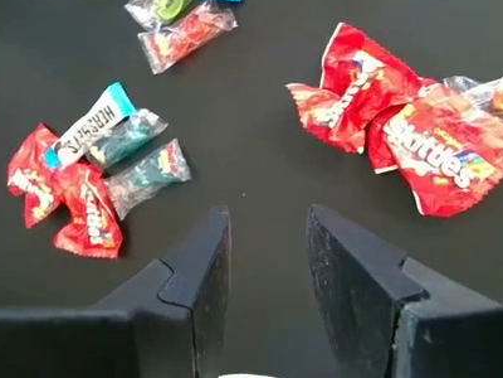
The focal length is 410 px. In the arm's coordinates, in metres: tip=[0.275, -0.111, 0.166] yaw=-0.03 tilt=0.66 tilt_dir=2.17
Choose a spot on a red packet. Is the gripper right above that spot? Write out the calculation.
Red packet: at (450, 149)
Going straight down, the gripper lands at: (362, 221)
Error right in the picture ≈ 0.054 m
Error up in the picture ≈ 0.041 m
Picture right, in the arm's axes = (cos(yaw), sin(yaw)) = (cos(-0.03), sin(-0.03)) = (1.000, -0.030)
Picture up, in the arm's axes = (-sin(yaw), cos(yaw)) = (0.030, 1.000)
Move = error right * picture right + error up * picture up = 0.054 * (1.000, -0.030) + 0.041 * (0.030, 1.000) = (0.055, 0.039) m
Target = tip + move = (0.275, -0.111) + (0.055, 0.039) = (0.330, -0.072) m
Length of the move = sqrt(0.055^2 + 0.039^2) = 0.067 m
Lined up (within 0.02 m)? 0.067 >= 0.02, so no
